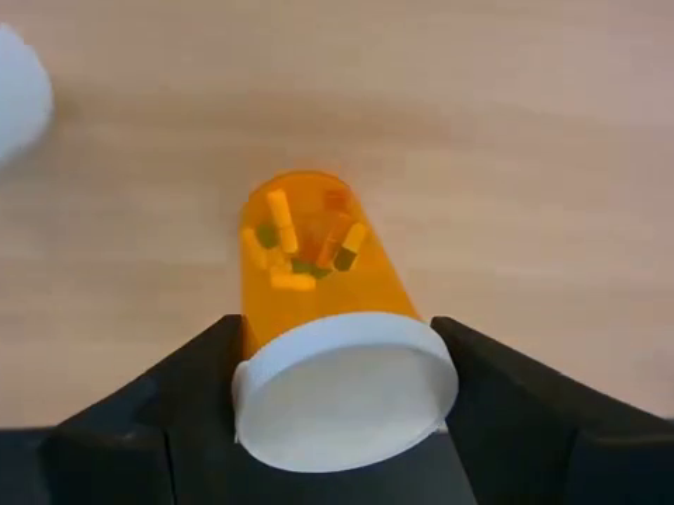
[INFO] viewer distance to the orange bottle located at (x=315, y=274): 9 cm
[INFO] the spot at (x=521, y=438) camera distance: 7 cm
[INFO] camera-to-spot at (x=69, y=65) distance: 11 cm
[INFO] depth to the spot at (x=215, y=107): 13 cm
[INFO] the spot at (x=625, y=84) z-depth: 15 cm
